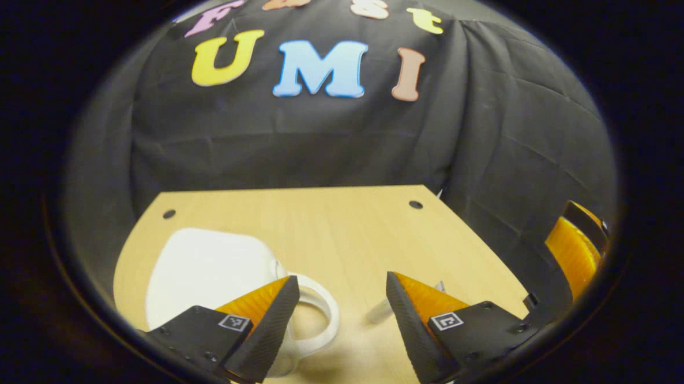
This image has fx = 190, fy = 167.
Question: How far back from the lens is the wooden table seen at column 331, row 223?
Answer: Approximately 56.4cm.

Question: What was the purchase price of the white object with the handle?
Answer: Cannot be determined from the photo.

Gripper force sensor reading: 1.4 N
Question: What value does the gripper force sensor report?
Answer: The gripper force sensor reports 1.4 N.

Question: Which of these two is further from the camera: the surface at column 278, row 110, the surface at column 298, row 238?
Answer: The surface at column 278, row 110.

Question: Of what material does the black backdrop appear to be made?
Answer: Cloth or fabric.

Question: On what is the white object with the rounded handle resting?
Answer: The white object is resting on the table.

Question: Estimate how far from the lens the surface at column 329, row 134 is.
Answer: Approximately 80.6cm.

